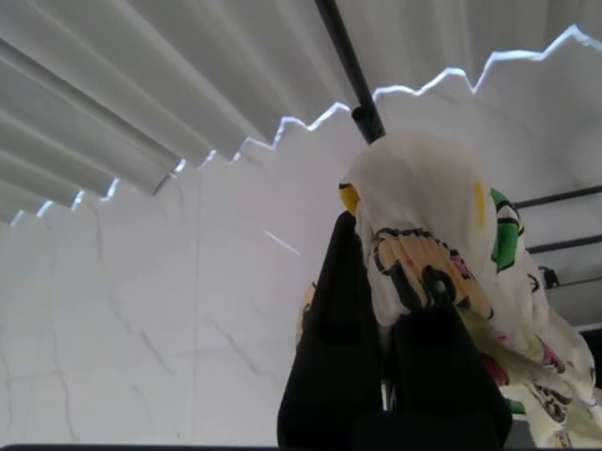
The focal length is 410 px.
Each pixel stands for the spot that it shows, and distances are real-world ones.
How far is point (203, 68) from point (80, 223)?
966 mm

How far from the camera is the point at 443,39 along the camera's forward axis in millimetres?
1197

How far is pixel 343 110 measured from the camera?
1446mm

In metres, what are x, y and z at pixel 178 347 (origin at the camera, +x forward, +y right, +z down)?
(1.387, -0.405, 0.411)

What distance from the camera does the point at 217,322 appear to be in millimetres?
1363

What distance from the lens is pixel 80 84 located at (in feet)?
3.866

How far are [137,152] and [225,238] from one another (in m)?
0.453

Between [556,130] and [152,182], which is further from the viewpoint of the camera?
[152,182]

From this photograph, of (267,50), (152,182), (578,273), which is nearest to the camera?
(578,273)

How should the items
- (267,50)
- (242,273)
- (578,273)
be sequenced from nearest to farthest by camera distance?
(578,273) < (267,50) < (242,273)

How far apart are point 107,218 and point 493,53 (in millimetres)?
1568

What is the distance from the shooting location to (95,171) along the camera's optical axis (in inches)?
64.09

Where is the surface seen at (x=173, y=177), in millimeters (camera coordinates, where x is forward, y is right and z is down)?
(1648, -498, -190)

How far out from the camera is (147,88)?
1.223 meters

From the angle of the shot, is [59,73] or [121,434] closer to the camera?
[59,73]

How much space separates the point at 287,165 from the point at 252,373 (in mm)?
710

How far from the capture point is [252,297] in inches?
52.96

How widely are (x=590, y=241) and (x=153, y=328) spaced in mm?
1390

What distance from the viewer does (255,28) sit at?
1.102 metres

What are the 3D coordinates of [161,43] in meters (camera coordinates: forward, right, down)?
(1.102, -0.367, -0.483)

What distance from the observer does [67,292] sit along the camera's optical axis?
65.77 inches

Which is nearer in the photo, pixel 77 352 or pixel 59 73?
pixel 59 73

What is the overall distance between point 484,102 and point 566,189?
1.246 feet
